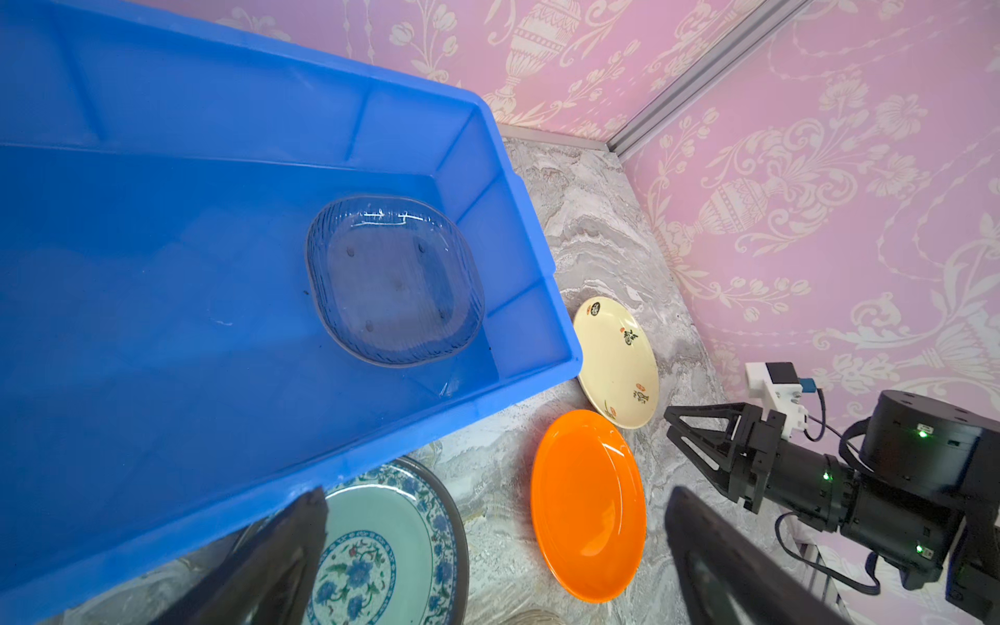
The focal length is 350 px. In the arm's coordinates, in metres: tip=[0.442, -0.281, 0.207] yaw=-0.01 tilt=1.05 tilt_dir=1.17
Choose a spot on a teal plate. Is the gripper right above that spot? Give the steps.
Teal plate: at (394, 563)
Spot straight below the gripper: (341, 499)
Gap right in the picture ≈ 0.041 m
Gap up in the picture ≈ -0.037 m
Picture right, in the arm's axes = (cos(yaw), sin(yaw)) = (cos(-0.01), sin(-0.01)) = (1.000, -0.010)
Picture up, in the arm's axes = (-sin(yaw), cos(yaw)) = (0.010, 1.000)
Move = gap right * picture right + gap up * picture up = 0.041 * (1.000, -0.010) + (-0.037) * (0.010, 1.000) = (0.041, -0.037) m
Goal = tip + move = (0.442, -0.281) + (0.041, -0.037) = (0.483, -0.318) m
Length of the move = sqrt(0.041^2 + (-0.037)^2) = 0.055 m
Lined up (within 0.02 m)? 0.055 >= 0.02, so no
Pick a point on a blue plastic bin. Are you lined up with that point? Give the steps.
Blue plastic bin: at (185, 400)
Spot straight below the gripper: (341, 499)
Gap right in the picture ≈ -0.096 m
Gap up in the picture ≈ 0.049 m
Picture right, in the arm's axes = (cos(yaw), sin(yaw)) = (cos(-0.01), sin(-0.01)) = (1.000, -0.010)
Picture up, in the arm's axes = (-sin(yaw), cos(yaw)) = (0.010, 1.000)
Move = gap right * picture right + gap up * picture up = -0.096 * (1.000, -0.010) + 0.049 * (0.010, 1.000) = (-0.096, 0.050) m
Goal = tip + move = (0.442, -0.281) + (-0.096, 0.050) = (0.346, -0.231) m
Length of the move = sqrt((-0.096)^2 + 0.050^2) = 0.108 m
Lined up (within 0.02 m)? 0.108 >= 0.02, so no
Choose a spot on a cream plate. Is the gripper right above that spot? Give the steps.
Cream plate: at (620, 378)
Spot straight below the gripper: (341, 499)
Gap right in the picture ≈ 0.308 m
Gap up in the picture ≈ 0.125 m
Picture right, in the arm's axes = (cos(yaw), sin(yaw)) = (cos(-0.01), sin(-0.01)) = (1.000, -0.010)
Picture up, in the arm's axes = (-sin(yaw), cos(yaw)) = (0.010, 1.000)
Move = gap right * picture right + gap up * picture up = 0.308 * (1.000, -0.010) + 0.125 * (0.010, 1.000) = (0.309, 0.122) m
Goal = tip + move = (0.442, -0.281) + (0.309, 0.122) = (0.751, -0.159) m
Length of the move = sqrt(0.309^2 + 0.122^2) = 0.332 m
Lined up (within 0.02 m)? 0.332 >= 0.02, so no
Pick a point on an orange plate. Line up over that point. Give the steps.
Orange plate: at (588, 500)
Spot straight below the gripper: (341, 499)
Gap right in the picture ≈ 0.233 m
Gap up in the picture ≈ -0.002 m
Picture right, in the arm's axes = (cos(yaw), sin(yaw)) = (cos(-0.01), sin(-0.01)) = (1.000, -0.010)
Picture up, in the arm's axes = (-sin(yaw), cos(yaw)) = (0.010, 1.000)
Move = gap right * picture right + gap up * picture up = 0.233 * (1.000, -0.010) + (-0.002) * (0.010, 1.000) = (0.233, -0.004) m
Goal = tip + move = (0.442, -0.281) + (0.233, -0.004) = (0.675, -0.285) m
Length of the move = sqrt(0.233^2 + (-0.004)^2) = 0.233 m
Lined up before moving (within 0.02 m)? 0.233 >= 0.02, so no
